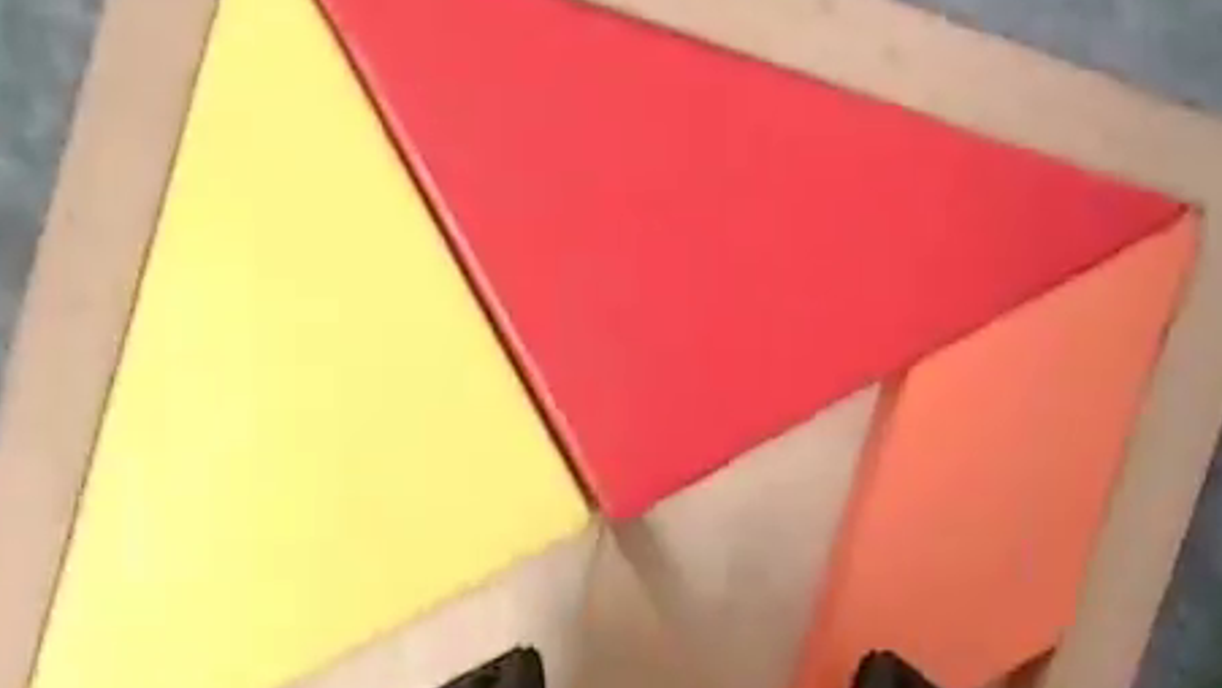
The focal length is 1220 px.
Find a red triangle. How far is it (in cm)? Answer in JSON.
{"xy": [681, 201], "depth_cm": 12.8}
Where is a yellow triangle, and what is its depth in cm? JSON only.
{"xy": [277, 388], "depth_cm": 12.6}
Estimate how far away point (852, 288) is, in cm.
13.0
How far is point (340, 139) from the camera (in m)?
0.124
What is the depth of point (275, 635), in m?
0.128
